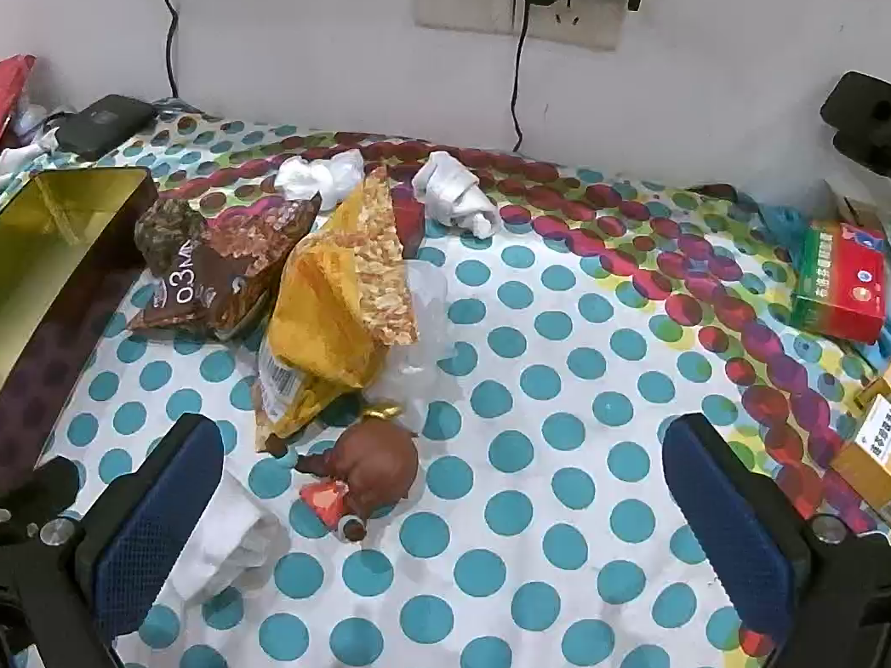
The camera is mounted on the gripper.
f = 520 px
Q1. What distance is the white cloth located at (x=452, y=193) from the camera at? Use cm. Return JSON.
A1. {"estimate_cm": 36.7}

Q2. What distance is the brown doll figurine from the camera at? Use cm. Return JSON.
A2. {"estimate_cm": 22.3}

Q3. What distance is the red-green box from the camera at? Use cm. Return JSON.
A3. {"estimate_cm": 29.0}

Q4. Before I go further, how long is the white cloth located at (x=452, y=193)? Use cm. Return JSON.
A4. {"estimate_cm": 7.1}

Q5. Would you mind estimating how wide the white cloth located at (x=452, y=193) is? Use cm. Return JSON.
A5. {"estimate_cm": 4.2}

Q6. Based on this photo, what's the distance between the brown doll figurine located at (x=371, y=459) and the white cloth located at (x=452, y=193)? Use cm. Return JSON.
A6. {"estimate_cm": 20.4}

